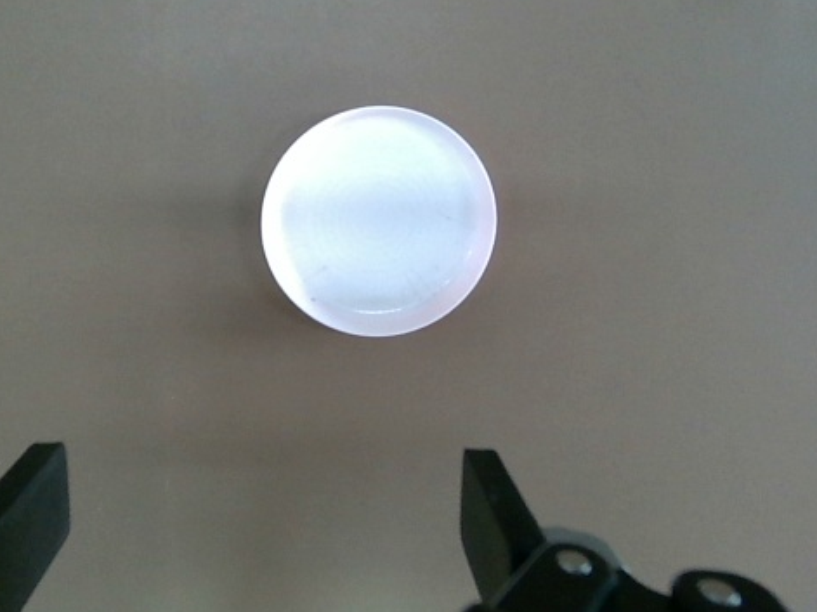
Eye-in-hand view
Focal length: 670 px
How far do the fingertips need to slide left or right to match up with the pale pink plate at (380, 221) (cm)? Just the number. Count right as positive. -> 6.8
Is the pale pink plate at (380, 221) still farther away than 60 centimeters along the line the tool tip is pointing? (yes/no) -> No.
Find how much the pale pink plate at (380, 221) is above or below the end effector axis, per the wrist camera. [cm] Just the number. Count up as positive. -> 1.4
